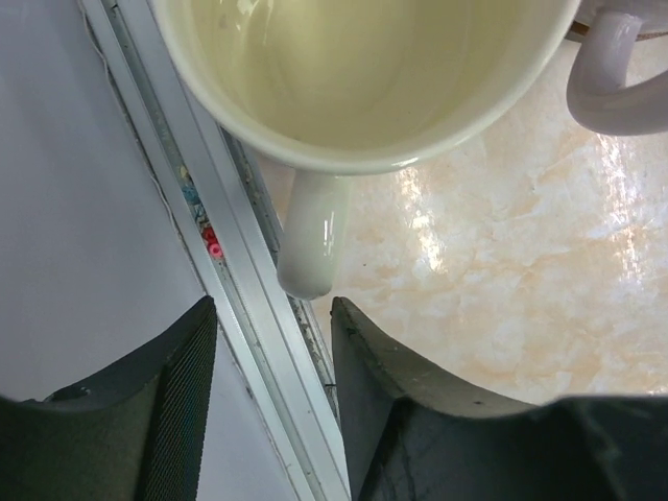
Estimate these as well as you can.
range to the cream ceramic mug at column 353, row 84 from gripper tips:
9.9 cm
